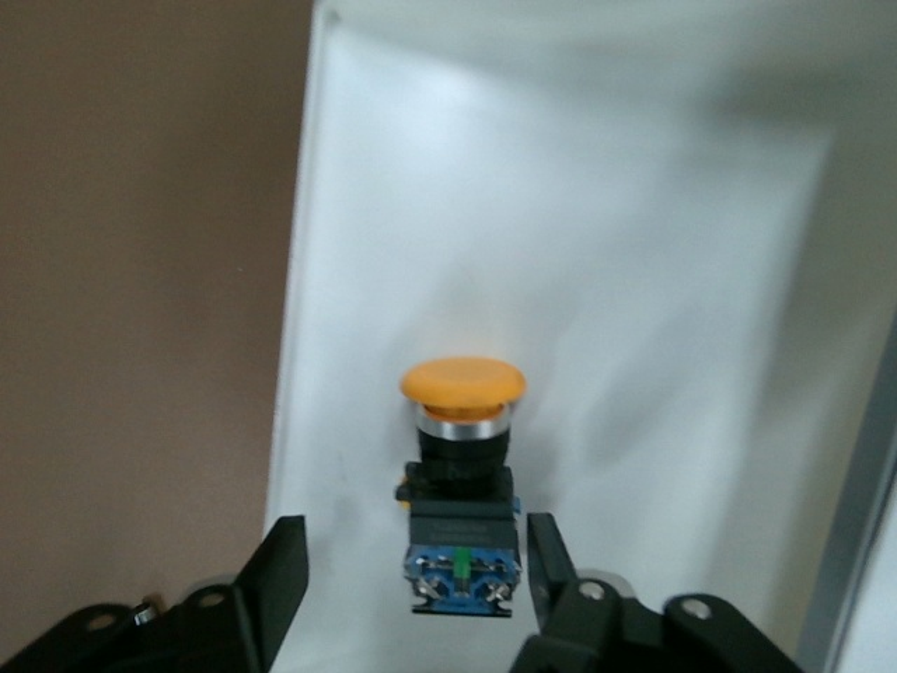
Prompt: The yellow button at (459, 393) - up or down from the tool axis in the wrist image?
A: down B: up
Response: B: up

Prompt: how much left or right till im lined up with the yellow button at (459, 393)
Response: Right by 15 millimeters.

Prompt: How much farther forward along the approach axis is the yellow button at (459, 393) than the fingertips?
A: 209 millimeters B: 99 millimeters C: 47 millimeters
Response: B: 99 millimeters

